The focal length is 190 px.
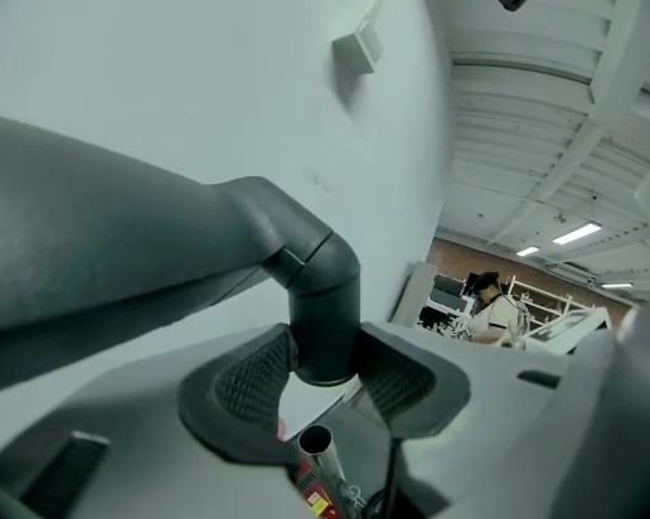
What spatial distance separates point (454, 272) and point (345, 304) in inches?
215.02

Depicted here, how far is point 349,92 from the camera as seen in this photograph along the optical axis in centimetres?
26.9

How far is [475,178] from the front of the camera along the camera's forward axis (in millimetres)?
2158

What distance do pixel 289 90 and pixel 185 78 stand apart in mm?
133

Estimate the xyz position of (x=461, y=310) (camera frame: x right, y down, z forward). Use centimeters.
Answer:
(231.1, 92.6, 284.3)

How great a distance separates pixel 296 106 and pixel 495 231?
190.79 inches

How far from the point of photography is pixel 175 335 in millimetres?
205

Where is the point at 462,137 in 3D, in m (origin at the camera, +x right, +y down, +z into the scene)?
(1.539, -1.292, 1.561)

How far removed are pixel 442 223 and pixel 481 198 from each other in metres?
1.86

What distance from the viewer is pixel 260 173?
0.722 ft

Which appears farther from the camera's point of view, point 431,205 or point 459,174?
point 459,174

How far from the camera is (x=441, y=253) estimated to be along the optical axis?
4624 mm

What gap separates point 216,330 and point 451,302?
11.802ft

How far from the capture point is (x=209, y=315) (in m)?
0.24

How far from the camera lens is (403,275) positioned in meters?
1.09

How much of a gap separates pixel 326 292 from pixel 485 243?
18.182 ft

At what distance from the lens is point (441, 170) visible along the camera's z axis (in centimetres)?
114.9

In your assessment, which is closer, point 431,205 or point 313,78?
point 313,78

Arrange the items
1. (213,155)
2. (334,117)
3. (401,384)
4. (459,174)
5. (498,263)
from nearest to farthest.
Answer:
1. (401,384)
2. (213,155)
3. (334,117)
4. (459,174)
5. (498,263)

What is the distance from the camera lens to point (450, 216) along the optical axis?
368.8cm

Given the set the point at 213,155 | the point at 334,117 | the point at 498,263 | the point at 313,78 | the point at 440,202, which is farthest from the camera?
the point at 498,263

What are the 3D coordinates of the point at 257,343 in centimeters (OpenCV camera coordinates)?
(-3.2, 4.1, 8.7)

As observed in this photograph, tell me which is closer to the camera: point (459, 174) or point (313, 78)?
point (313, 78)
